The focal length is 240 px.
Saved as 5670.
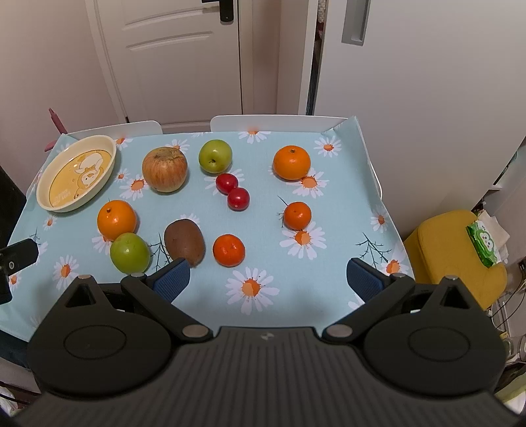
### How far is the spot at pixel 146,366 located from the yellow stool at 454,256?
~91.1 centimeters

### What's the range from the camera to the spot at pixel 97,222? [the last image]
~28.5 centimeters

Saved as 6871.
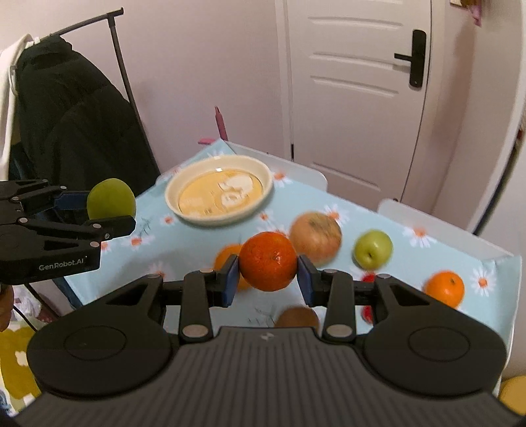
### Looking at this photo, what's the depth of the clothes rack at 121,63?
~49.9 centimeters

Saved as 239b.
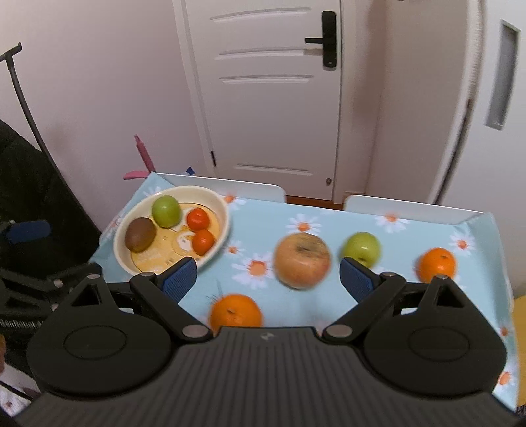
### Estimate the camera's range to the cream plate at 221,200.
~40.0 centimeters

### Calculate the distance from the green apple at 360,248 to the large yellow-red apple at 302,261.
~8.3 centimeters

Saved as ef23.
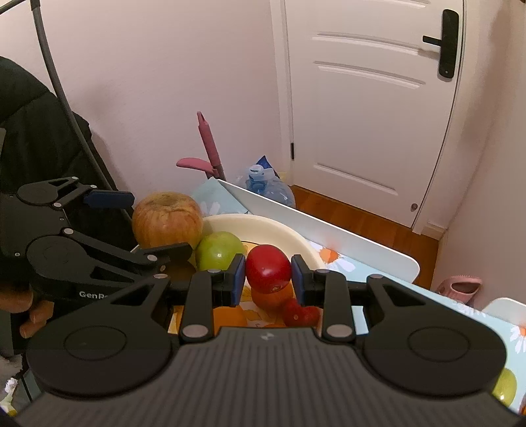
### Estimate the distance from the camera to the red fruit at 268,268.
~13.0 centimeters

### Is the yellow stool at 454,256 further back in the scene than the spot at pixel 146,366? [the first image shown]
Yes

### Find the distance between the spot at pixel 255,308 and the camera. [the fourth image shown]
~21.0 centimeters

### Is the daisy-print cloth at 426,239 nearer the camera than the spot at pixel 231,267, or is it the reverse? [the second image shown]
The spot at pixel 231,267

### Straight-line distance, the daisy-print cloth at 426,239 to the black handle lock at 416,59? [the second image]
~91.7 centimeters

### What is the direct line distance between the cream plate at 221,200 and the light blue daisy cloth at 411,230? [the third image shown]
~32.3 centimeters

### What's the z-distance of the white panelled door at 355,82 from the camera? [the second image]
~107.6 centimeters

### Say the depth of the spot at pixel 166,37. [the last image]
~57.8 centimeters

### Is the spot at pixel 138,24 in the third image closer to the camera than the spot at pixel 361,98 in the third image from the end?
Yes

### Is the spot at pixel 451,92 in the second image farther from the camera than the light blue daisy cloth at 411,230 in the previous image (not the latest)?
Yes

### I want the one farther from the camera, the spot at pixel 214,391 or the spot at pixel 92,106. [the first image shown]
The spot at pixel 92,106

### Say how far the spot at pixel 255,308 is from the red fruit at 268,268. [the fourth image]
~10.1 centimeters

